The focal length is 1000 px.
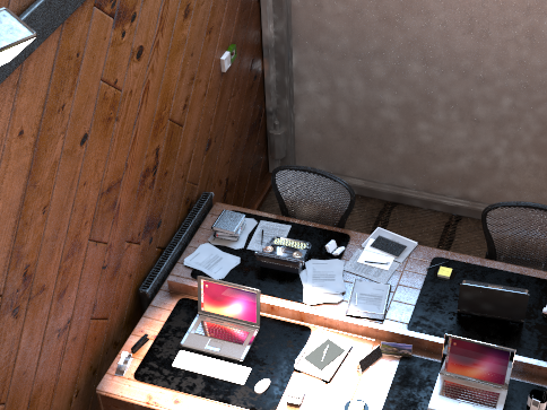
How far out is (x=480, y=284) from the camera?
19.7ft

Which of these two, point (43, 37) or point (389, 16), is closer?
point (43, 37)

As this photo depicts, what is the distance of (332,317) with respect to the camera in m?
5.75

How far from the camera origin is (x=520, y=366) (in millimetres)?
5464

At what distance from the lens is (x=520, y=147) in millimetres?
7195

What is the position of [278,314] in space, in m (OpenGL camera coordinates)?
(0.03, -0.65, -5.89)

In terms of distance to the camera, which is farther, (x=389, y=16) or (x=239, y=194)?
(x=239, y=194)

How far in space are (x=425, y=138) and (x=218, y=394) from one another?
2.89m

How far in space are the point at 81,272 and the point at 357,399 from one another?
1635mm

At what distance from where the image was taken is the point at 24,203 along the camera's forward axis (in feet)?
15.4

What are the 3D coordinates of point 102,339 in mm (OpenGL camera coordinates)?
(-983, -773, -5744)

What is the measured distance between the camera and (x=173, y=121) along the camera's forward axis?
613 centimetres

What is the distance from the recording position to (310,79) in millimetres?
7498

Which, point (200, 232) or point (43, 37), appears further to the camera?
point (200, 232)

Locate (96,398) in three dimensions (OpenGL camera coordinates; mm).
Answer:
(-1033, -1129, -5818)

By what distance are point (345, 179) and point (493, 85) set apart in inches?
58.5

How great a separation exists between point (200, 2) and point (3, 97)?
207 centimetres

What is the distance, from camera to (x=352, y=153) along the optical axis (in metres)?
7.78

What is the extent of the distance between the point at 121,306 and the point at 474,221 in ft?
9.89

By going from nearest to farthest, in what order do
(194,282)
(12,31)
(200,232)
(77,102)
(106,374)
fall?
(12,31)
(77,102)
(106,374)
(194,282)
(200,232)

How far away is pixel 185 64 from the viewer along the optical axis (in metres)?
6.14

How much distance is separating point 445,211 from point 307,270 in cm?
193

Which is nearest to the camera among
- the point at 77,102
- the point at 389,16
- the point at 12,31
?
the point at 12,31
